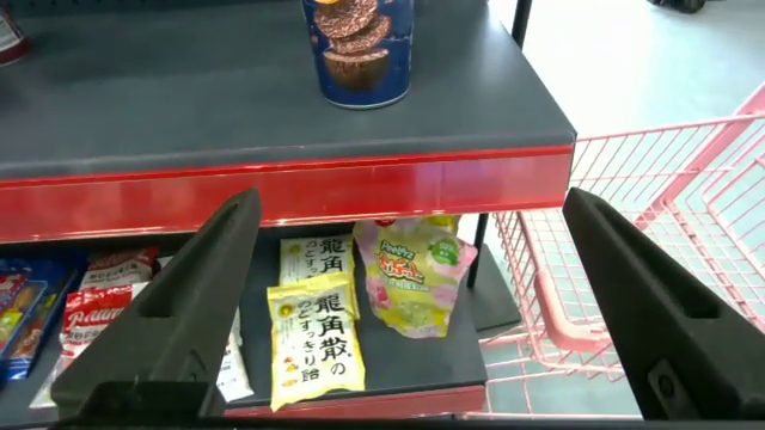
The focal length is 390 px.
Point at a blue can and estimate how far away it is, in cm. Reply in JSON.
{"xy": [360, 29], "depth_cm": 23.4}
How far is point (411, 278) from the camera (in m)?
0.560
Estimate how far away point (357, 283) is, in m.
0.697
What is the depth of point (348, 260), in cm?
71.1
